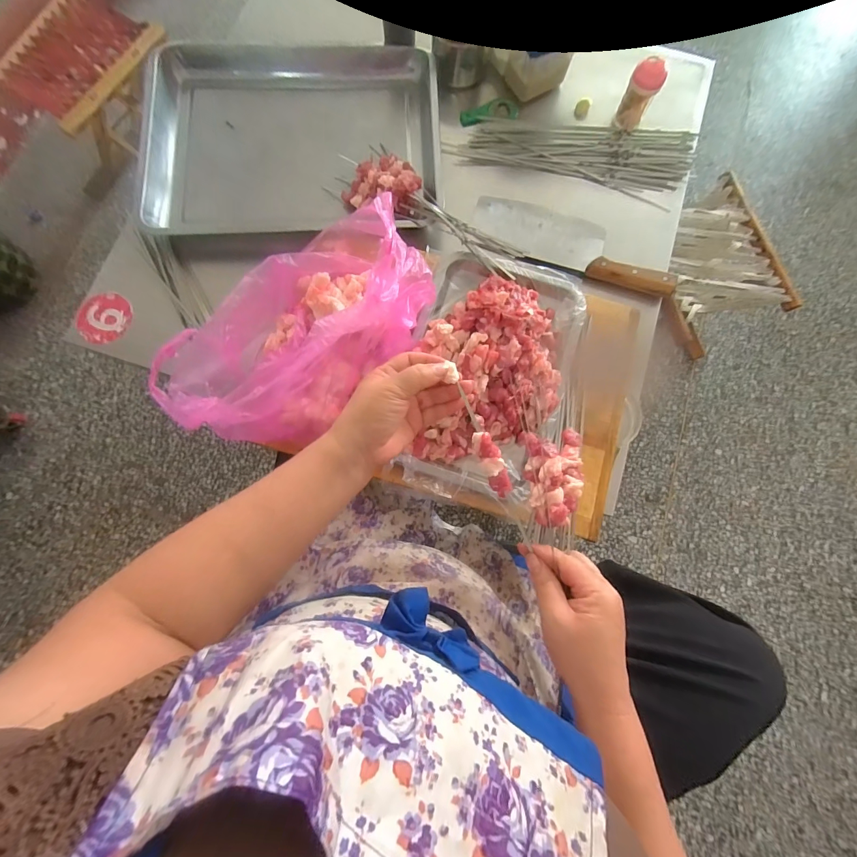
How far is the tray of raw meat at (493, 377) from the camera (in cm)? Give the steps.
Edges: (511, 260), (484, 496)
Actual span ≈ 30.5 cm
Span in the image = √((511 - 484)² + (496 - 260)²) = 238 px
Focal length ≈ 390 px
Distance from the camera = focal length · actual span / span in the image = 390 · 30.5 / 238 = 50.0 cm
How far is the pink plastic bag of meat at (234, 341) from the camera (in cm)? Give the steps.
Edges: (160, 408), (393, 205)
Actual span ≈ 35.5 cm
Span in the image = √((393 - 160)² + (408 - 205)²) = 309 px
Distance from the camera = focal length · actual span / span in the image = 390 · 35.5 / 309 = 44.8 cm
